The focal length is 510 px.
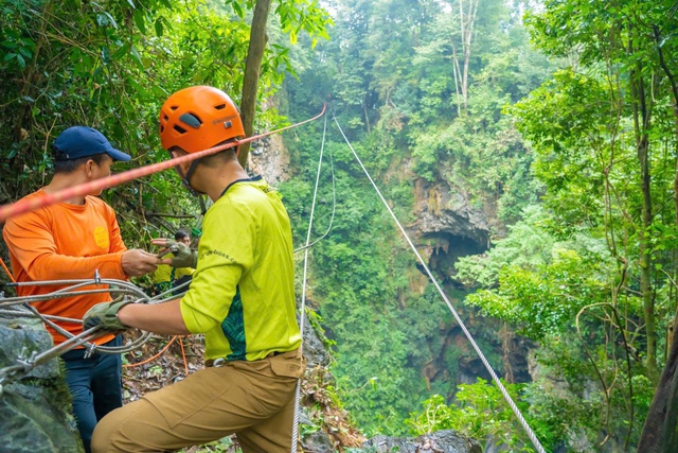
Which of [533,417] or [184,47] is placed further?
[533,417]

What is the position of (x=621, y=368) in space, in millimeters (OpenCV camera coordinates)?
(3855, 1938, 7023)

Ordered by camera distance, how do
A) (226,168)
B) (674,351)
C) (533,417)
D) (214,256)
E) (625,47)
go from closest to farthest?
(214,256), (226,168), (674,351), (625,47), (533,417)

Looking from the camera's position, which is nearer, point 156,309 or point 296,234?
point 156,309

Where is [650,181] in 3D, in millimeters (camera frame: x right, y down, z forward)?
(4011, -572, 6613)

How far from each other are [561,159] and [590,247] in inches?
181

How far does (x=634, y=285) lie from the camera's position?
1077cm

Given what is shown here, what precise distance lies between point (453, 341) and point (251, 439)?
2122cm

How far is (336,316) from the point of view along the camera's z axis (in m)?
20.3

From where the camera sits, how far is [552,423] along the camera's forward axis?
7242mm

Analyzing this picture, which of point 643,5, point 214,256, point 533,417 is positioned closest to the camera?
point 214,256

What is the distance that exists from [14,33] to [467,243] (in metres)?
22.1

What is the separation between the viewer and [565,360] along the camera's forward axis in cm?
757

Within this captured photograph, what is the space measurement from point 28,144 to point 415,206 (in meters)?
20.6

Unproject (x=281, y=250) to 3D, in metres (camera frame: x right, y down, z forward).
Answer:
(-0.15, 0.06, 1.34)

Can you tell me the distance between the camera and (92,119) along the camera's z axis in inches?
127

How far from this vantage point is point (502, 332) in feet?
64.3

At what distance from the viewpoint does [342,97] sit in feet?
85.9

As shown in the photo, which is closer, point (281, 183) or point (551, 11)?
point (551, 11)

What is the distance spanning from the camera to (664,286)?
7180 mm

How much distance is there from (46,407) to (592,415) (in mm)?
7594

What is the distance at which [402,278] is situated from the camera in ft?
70.9

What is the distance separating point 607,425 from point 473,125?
1588 cm
